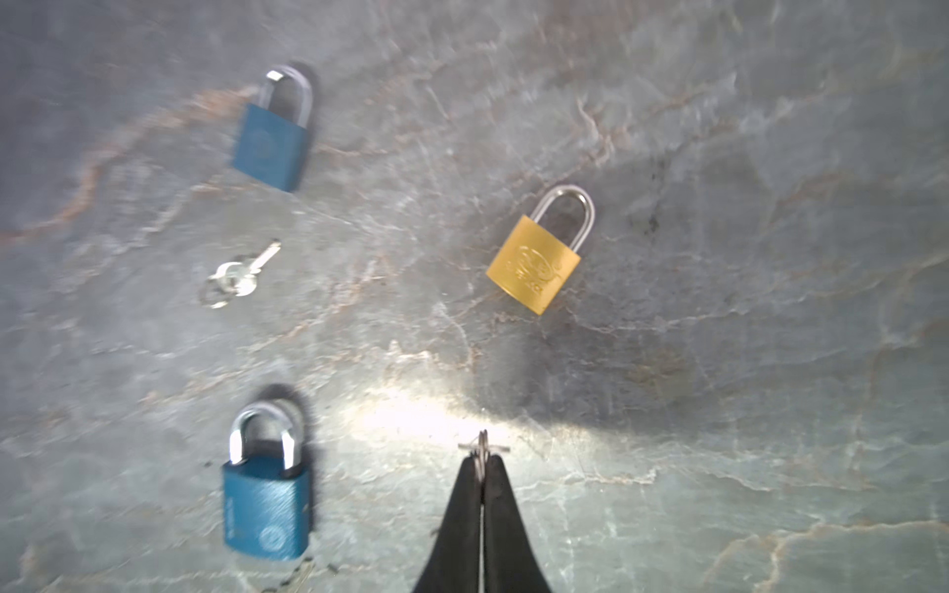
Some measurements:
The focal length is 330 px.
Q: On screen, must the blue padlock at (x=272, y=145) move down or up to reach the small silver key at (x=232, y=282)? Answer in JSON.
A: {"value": "down"}
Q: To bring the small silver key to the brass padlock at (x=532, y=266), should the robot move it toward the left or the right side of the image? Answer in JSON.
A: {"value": "right"}
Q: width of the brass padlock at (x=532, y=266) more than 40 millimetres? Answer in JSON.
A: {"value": false}
